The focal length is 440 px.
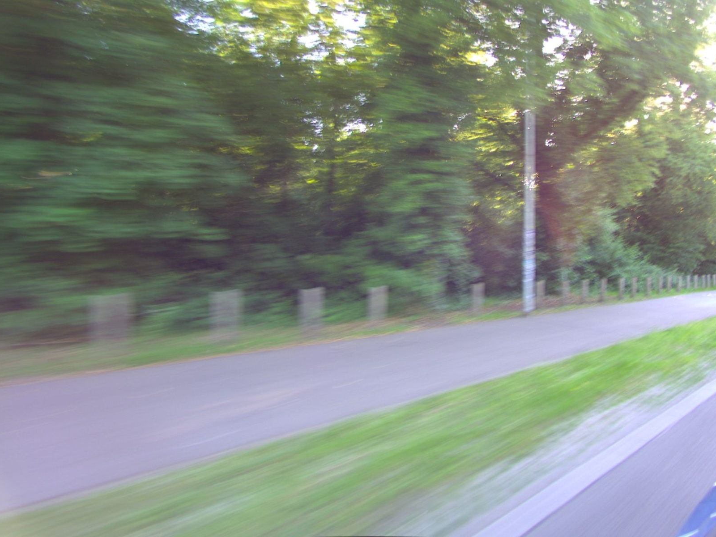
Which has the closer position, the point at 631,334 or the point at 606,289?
the point at 631,334

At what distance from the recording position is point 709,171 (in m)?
25.7

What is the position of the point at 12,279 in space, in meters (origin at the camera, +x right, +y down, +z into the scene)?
(-5.37, 0.16, 7.10)

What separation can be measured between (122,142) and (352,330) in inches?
204

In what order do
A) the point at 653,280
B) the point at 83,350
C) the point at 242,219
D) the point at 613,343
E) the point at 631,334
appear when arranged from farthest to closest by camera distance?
1. the point at 653,280
2. the point at 242,219
3. the point at 631,334
4. the point at 613,343
5. the point at 83,350

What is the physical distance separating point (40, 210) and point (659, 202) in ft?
106

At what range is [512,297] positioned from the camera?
54.1ft

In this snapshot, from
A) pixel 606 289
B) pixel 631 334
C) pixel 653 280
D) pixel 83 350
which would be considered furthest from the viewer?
pixel 653 280

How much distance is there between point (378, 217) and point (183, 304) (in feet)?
29.9

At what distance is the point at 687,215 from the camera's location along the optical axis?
29.4 m

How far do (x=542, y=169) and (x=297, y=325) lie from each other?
458 inches

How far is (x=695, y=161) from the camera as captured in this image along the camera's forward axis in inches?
1049

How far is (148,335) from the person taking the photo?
7682mm

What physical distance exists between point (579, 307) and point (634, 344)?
714cm

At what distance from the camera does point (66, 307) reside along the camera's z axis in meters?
6.71

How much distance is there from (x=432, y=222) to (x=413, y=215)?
523 mm

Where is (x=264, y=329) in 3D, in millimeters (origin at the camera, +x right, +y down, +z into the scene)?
(-1791, 1132, 8664)

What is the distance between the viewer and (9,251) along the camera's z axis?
23.8 feet

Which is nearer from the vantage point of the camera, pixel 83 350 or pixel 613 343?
pixel 83 350

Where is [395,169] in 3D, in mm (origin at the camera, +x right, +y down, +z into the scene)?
(894, -2221, 10369)

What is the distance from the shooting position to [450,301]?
45.7 ft

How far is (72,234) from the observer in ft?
23.7

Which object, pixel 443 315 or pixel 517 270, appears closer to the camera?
pixel 443 315
